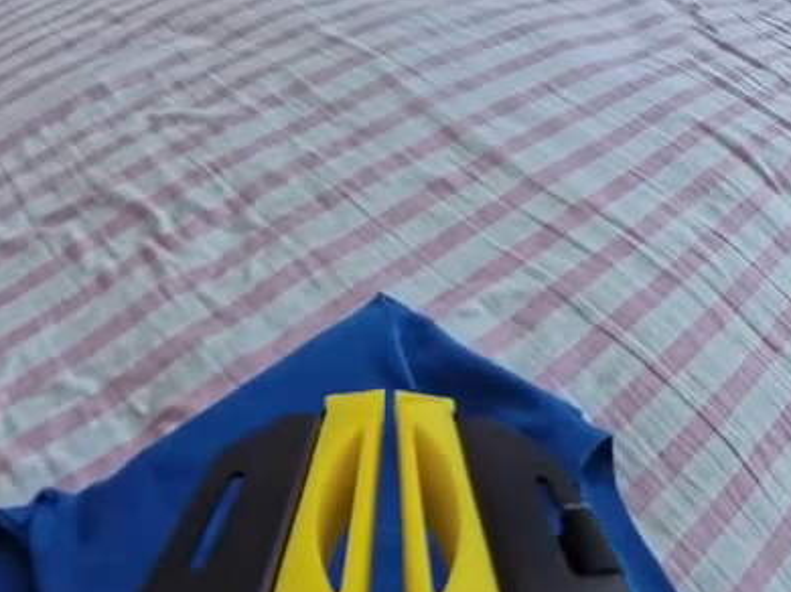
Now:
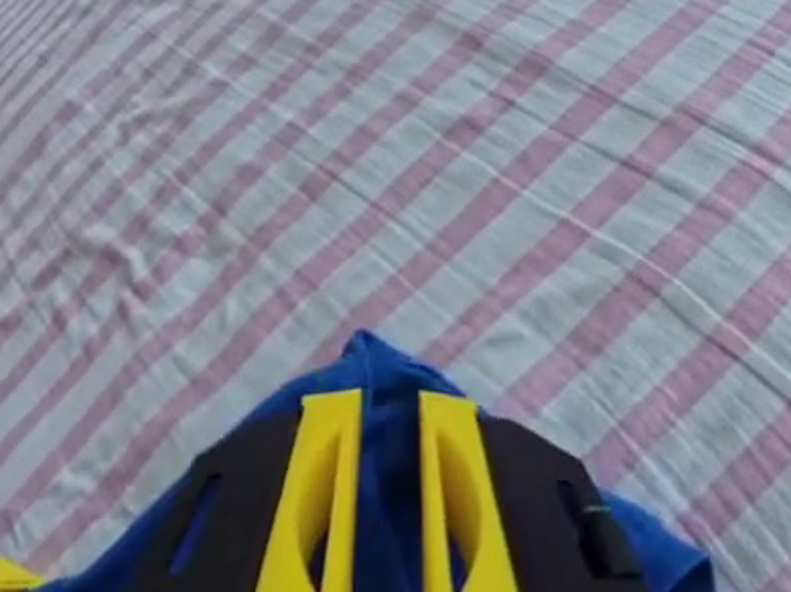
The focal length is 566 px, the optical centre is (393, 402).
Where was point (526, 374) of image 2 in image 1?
[483, 335]
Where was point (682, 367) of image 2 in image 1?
[583, 342]
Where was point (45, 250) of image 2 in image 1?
[63, 194]
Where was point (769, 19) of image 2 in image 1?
[645, 160]
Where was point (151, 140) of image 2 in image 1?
[183, 135]
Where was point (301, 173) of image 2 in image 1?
[317, 188]
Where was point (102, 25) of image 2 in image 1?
[133, 35]
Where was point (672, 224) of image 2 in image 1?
[575, 264]
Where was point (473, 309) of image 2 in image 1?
[446, 294]
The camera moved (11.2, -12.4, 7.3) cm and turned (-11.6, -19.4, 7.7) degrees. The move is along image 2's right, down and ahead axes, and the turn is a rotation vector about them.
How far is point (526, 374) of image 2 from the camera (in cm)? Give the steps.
Same point in image 1: (483, 335)
Lens distortion: small
With the camera's turn undone = (483, 335) rotated by (11.6, 19.4, -7.7) degrees = (690, 169)
Disparity in y = 169 - 374 = -205 px
Pixels from centre = 169 - 402 = -233 px
Depth = (focal length * move down - pixels from centre * move ahead) / disparity = (566 * (-12.4) - (-233) * 7.3) / (-205) = (-7018.4 - (-1700.9)) / (-205) = -5317.5 / (-205) = 25.9 cm
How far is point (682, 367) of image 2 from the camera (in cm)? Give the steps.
Same point in image 1: (583, 342)
Lens distortion: too large to triangulate
Depth by eye: about 23.1 cm
